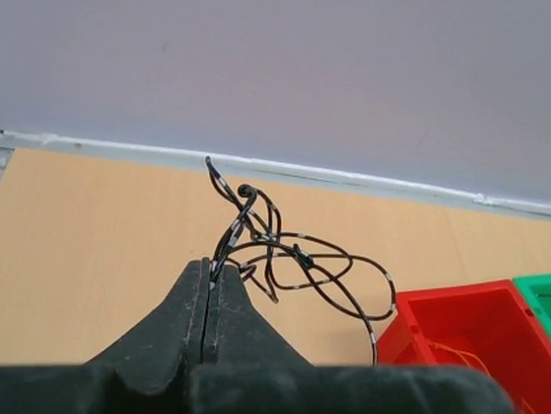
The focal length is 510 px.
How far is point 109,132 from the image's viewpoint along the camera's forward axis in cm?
58.3

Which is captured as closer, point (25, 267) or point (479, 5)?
point (25, 267)

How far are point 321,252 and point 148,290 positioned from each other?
18.3cm

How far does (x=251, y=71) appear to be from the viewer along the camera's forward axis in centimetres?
53.4

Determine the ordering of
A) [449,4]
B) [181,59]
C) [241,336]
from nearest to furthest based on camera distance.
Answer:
1. [241,336]
2. [449,4]
3. [181,59]

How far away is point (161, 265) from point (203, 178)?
0.423ft

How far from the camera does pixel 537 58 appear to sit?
20.96 inches

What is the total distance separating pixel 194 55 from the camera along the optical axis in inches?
20.41

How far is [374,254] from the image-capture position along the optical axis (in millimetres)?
555

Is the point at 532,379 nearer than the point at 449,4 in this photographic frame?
Yes

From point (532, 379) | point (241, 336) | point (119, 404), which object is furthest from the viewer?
point (532, 379)

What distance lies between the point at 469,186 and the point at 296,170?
224 millimetres

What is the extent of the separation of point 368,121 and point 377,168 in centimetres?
7.4

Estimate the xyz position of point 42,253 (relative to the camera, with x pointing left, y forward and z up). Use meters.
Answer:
(0.218, 0.463, -0.044)

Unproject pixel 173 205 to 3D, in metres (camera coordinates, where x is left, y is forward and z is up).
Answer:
(0.109, 0.539, 0.002)

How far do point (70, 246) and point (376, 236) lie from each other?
0.322 m

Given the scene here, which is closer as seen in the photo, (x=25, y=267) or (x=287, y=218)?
(x=25, y=267)

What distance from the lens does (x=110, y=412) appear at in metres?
0.040

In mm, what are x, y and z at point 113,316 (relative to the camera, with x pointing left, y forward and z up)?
(142, 436, -96)

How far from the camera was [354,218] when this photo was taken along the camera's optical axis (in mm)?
586

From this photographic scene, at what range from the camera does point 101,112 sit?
0.563 m

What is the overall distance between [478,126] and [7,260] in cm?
51.4

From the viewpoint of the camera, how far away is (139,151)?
589mm
